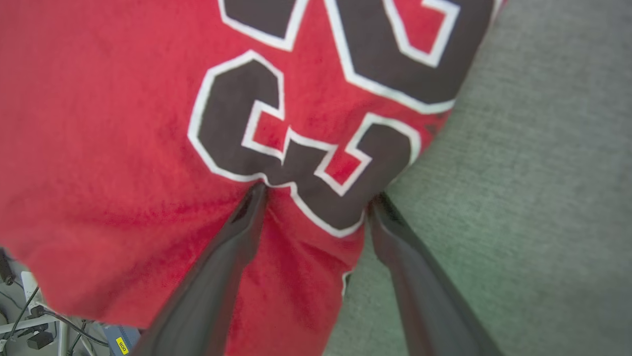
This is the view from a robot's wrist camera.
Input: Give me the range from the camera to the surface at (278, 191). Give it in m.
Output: roughly 0.098 metres
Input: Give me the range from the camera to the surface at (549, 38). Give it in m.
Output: roughly 0.068 metres
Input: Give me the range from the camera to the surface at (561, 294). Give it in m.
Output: roughly 0.084 metres
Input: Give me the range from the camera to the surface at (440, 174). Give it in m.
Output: roughly 0.083 metres
